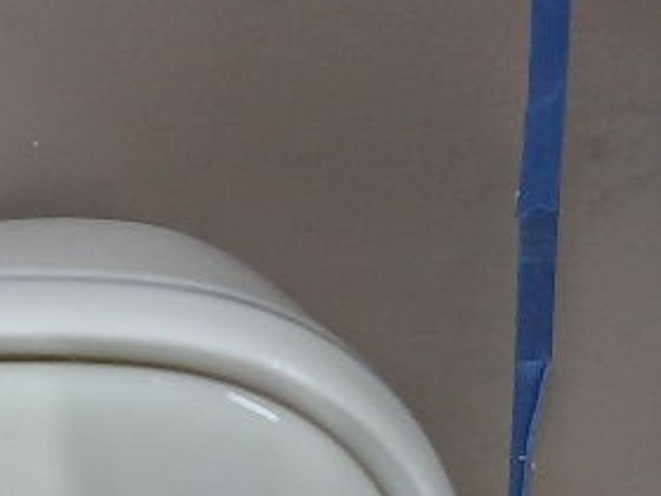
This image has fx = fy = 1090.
the depth at point (329, 34)? Tell me briefly.
Answer: About 27.0 cm from the camera.
which one closer to camera, point (442, 183) or point (168, 329)? Tell me briefly.
Answer: Closer: point (168, 329)
distance camera point (319, 175)
Tell me briefly.
Answer: Approximately 27.5 cm.
Roughly how far is point (529, 72) from point (298, 440) in the actual scene? Tell me briefly.
Answer: It's about 16.2 cm.
Could you tell me how far apart point (168, 329) and point (319, 175) really are? Tell me briefly.
Answer: 13.9 cm
the depth at point (529, 72)? Tell me briefly.
Answer: It's roughly 28.1 cm from the lens.
Tell me how far into the scene point (154, 112) sits, measured from the camera. Tell me briefly.
Answer: 26.5 cm.
How far does point (298, 440) lie from the point of view of this shot? Tell me briefly.
Answer: It's 14.4 cm away.
